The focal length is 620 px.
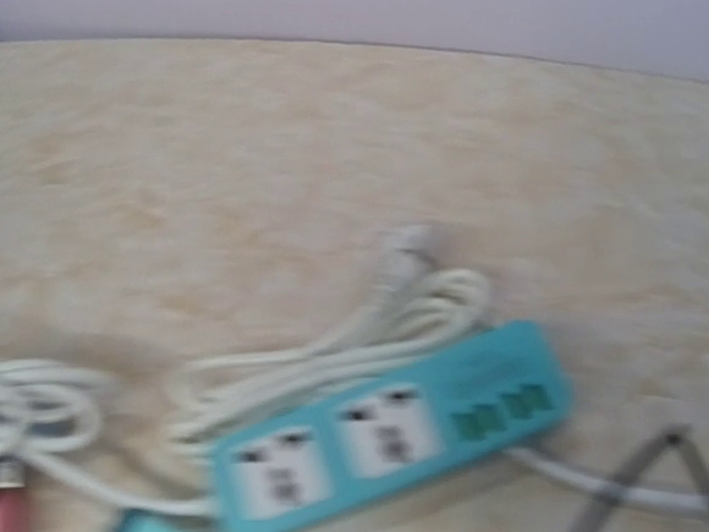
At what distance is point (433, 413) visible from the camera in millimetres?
258

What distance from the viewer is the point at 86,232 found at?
0.42 m

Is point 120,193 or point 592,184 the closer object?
point 592,184

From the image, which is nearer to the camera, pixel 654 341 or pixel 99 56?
pixel 654 341

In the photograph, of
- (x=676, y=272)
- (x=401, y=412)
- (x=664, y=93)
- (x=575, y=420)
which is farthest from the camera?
(x=664, y=93)

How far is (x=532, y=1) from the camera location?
42.5 centimetres

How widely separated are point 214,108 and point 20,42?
351mm

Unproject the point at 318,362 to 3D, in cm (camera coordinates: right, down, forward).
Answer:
(-1.7, 4.7, 29.9)

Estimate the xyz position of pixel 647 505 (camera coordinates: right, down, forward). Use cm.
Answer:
(13.0, 10.6, 25.2)

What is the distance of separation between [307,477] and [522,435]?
91mm

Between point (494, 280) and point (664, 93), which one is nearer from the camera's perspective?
point (494, 280)

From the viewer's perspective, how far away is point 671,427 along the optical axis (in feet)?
0.89

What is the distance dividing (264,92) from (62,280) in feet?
0.71

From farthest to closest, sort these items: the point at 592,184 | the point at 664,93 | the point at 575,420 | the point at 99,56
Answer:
the point at 99,56, the point at 664,93, the point at 592,184, the point at 575,420

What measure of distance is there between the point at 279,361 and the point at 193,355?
66mm

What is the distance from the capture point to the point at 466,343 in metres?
0.27

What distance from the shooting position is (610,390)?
0.29 metres

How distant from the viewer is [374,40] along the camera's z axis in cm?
50.7

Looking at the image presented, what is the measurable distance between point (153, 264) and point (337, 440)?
0.648 ft

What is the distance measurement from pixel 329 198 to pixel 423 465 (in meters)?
0.20

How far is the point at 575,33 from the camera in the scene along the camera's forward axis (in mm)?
431

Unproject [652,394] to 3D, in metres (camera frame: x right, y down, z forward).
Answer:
(0.145, 0.062, 0.284)

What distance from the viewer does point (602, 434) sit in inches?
10.90
